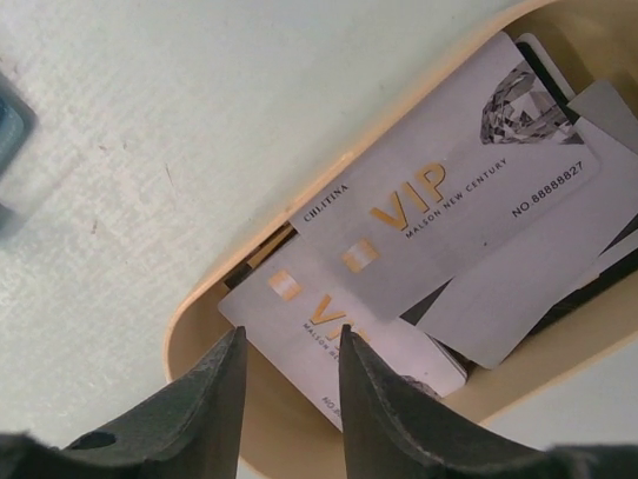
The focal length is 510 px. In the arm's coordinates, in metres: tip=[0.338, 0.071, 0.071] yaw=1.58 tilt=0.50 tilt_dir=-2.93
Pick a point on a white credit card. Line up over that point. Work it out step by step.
White credit card: pixel (473, 167)
Going straight down, the gripper lands at: (302, 290)
Gap right in the image: about 0.053 m
Gap up in the image: about 0.046 m
Image right, in the arm's axes = (cos(yaw), sin(yaw)) = (cos(1.58), sin(1.58)) = (-0.009, 1.000)
Image up, in the arm's axes = (-sin(yaw), cos(yaw)) = (-1.000, -0.009)
Move = gap right * image right + gap up * image up = 0.053 * (-0.009, 1.000) + 0.046 * (-1.000, -0.009) = (-0.046, 0.053) m
Target = tip + move = (0.338, 0.071) + (-0.046, 0.053) = (0.292, 0.124) m
Distance to move = sqrt((-0.046)^2 + 0.053^2) = 0.070 m
Lined up before moving (within 0.02 m)? 0.070 >= 0.02, so no
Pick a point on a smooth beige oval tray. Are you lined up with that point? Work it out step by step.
Smooth beige oval tray: pixel (633, 41)
Going straight down, the gripper lands at: (302, 290)
Gap right in the image: about 0.088 m
Gap up in the image: about 0.081 m
Image right, in the arm's axes = (cos(yaw), sin(yaw)) = (cos(1.58), sin(1.58)) = (-0.009, 1.000)
Image up, in the arm's axes = (-sin(yaw), cos(yaw)) = (-1.000, -0.009)
Move = gap right * image right + gap up * image up = 0.088 * (-0.009, 1.000) + 0.081 * (-1.000, -0.009) = (-0.082, 0.087) m
Target = tip + move = (0.338, 0.071) + (-0.082, 0.087) = (0.256, 0.158) m
Distance to move = sqrt((-0.082)^2 + 0.087^2) = 0.120 m
Lined up (within 0.02 m)? 0.120 >= 0.02, so no
